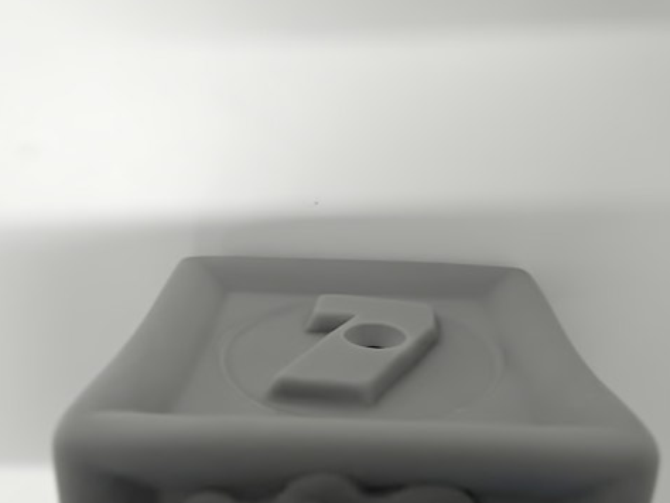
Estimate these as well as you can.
### How distant is the spot at x=406, y=147 from the spot at x=26, y=194? Answer in centimeters. A rough figure will do.
6 centimeters.

### Check whether the distance from the camera to the spot at x=26, y=194 is below 20 centimeters. (Y/N)
Y.

### The spot at x=273, y=143: less than 20 centimeters from camera? (Y/N)
Y.

### Please determine whether the spot at x=358, y=493 is closer to the camera than the spot at x=373, y=78. (Y/N)
Y.

